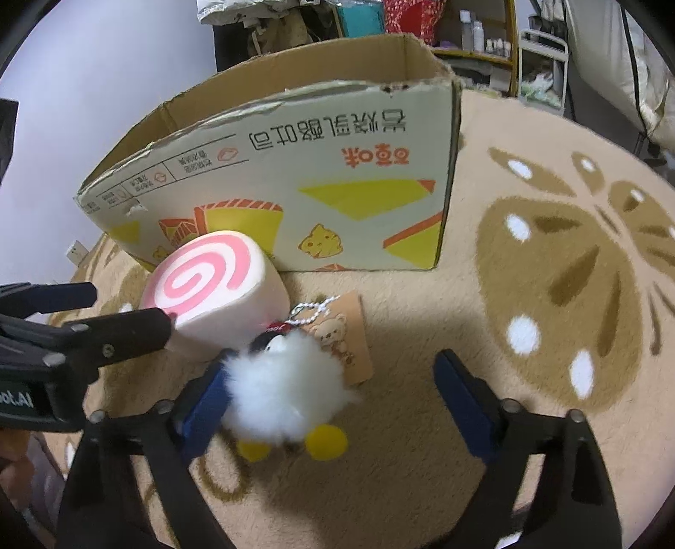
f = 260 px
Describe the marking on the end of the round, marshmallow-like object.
It has a pink spiral swirl on a white background.
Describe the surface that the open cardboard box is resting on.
The box is resting on a soft beige fabric surface with brown and white designs.
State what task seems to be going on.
Picking up a fluffy plush keychain
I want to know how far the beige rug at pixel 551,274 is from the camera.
about 5.0 inches
